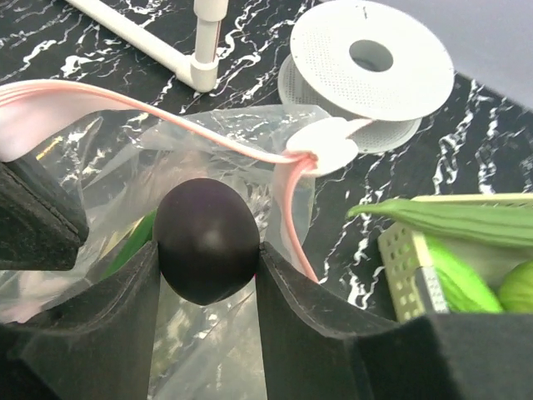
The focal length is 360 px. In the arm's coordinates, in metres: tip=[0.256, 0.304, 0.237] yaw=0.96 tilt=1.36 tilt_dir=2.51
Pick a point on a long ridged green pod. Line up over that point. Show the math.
Long ridged green pod: at (498, 225)
Spot straight below the gripper: (208, 249)
Error right in the image: about 0.268 m
Error up in the image: about 0.074 m
Image right, in the arm's axes = (cos(yaw), sin(yaw)) = (cos(0.96), sin(0.96)) = (0.574, 0.819)
Image up, in the arm's axes = (-sin(yaw), cos(yaw)) = (-0.819, 0.574)
Move = error right * image right + error up * image up = 0.268 * (0.574, 0.819) + 0.074 * (-0.819, 0.574) = (0.093, 0.262) m
Goal = tip + move = (0.256, 0.304) + (0.093, 0.262) = (0.349, 0.566) m
Distance to move = sqrt(0.093^2 + 0.262^2) = 0.278 m
Already lined up (within 0.02 m)? 0.278 >= 0.02, so no
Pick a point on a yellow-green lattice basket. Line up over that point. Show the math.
Yellow-green lattice basket: at (411, 278)
Spot straight below the gripper: (208, 249)
Error right in the image: about 0.198 m
Error up in the image: about 0.037 m (measured in the arm's xy plane; from this camera angle, the point appears below the landing spot)
Image right, in the arm's axes = (cos(yaw), sin(yaw)) = (cos(0.96), sin(0.96)) = (0.574, 0.819)
Image up, in the arm's axes = (-sin(yaw), cos(yaw)) = (-0.819, 0.574)
Move = error right * image right + error up * image up = 0.198 * (0.574, 0.819) + 0.037 * (-0.819, 0.574) = (0.083, 0.183) m
Goal = tip + move = (0.256, 0.304) + (0.083, 0.183) = (0.339, 0.487) m
Distance to move = sqrt(0.083^2 + 0.183^2) = 0.201 m
Already lined up (within 0.02 m)? 0.201 >= 0.02, so no
